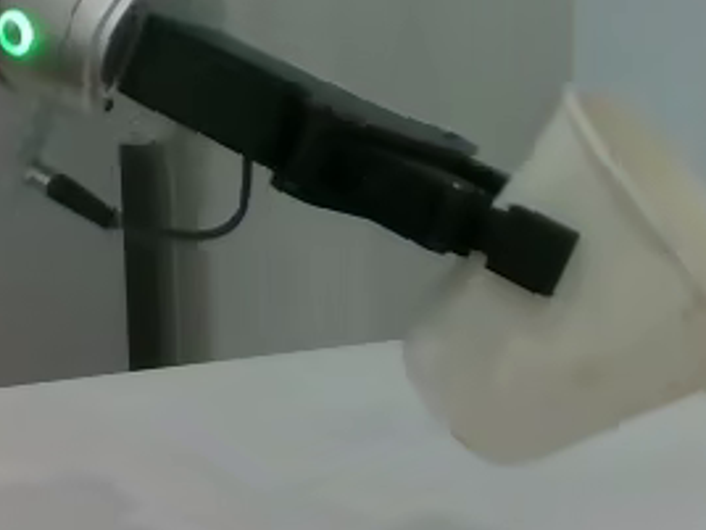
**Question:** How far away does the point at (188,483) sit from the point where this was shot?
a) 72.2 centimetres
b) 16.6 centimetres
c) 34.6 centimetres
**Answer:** a)

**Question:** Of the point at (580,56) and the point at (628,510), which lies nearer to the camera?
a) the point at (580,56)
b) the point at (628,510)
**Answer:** b)

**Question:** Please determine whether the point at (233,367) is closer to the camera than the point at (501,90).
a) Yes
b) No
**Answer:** a)

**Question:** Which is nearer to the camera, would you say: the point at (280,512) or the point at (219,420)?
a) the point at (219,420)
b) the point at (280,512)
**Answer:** b)

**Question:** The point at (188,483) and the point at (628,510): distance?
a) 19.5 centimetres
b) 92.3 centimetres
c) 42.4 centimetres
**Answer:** a)

